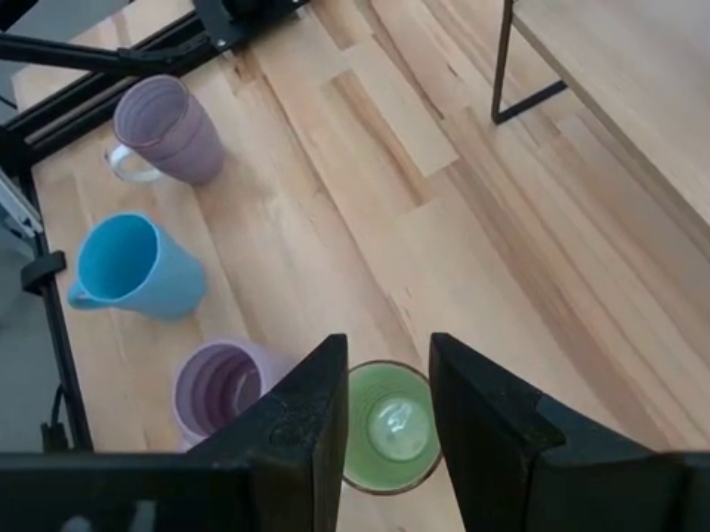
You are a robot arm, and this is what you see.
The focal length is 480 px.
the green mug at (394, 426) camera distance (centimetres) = 41.6
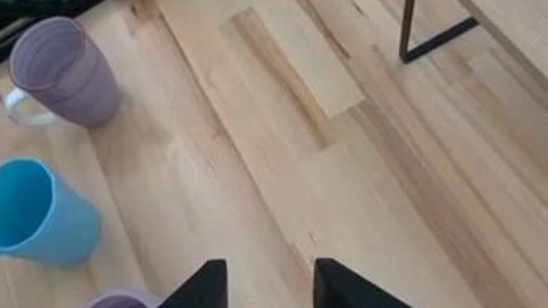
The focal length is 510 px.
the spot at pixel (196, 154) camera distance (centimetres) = 52.4
